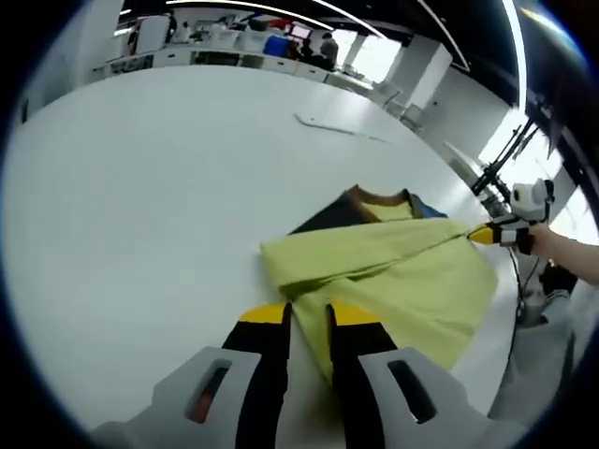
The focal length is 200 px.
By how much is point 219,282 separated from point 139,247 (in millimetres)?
70

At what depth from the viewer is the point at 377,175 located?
1.002 ft

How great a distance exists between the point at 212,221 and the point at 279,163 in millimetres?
115

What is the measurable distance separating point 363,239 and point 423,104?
4.84 meters

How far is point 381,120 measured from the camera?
66.6cm

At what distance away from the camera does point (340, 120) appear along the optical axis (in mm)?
441

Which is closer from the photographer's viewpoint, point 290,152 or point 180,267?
point 180,267

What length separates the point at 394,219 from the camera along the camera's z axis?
8.74 inches

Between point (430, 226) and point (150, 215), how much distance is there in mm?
311

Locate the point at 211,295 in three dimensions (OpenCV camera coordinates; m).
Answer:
(-0.063, 0.049, 0.112)

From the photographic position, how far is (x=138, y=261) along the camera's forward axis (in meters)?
0.10

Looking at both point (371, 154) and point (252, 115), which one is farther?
point (371, 154)

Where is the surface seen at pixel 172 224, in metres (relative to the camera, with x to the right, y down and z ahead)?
(-0.107, 0.004, 0.131)

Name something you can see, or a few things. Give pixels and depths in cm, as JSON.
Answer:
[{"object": "garment", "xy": [385, 282], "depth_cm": 15.2}]

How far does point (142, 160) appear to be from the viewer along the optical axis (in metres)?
0.16

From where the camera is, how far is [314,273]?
0.13 m

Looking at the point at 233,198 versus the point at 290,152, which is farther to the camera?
the point at 290,152

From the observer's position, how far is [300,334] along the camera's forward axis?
0.12 metres
